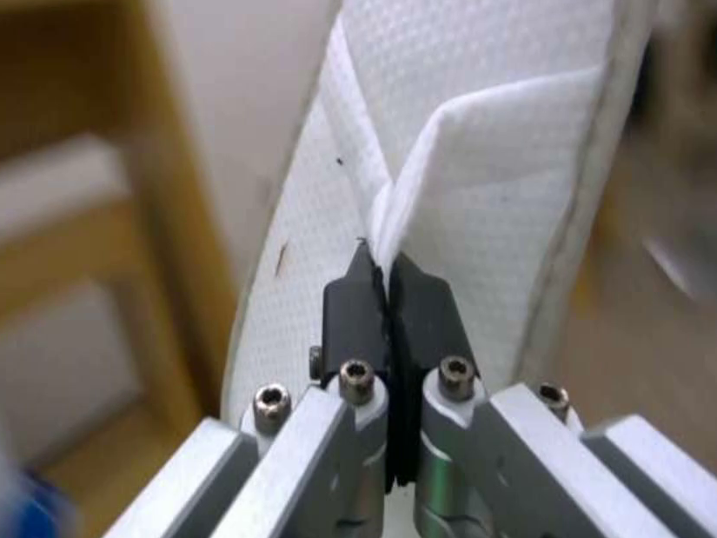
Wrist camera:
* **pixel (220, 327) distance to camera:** 25.0 inches
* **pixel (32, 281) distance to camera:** 23.6 inches
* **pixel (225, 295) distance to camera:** 23.4 inches
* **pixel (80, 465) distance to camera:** 31.9 inches
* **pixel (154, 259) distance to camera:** 28.0 inches
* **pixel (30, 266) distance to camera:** 23.6 inches
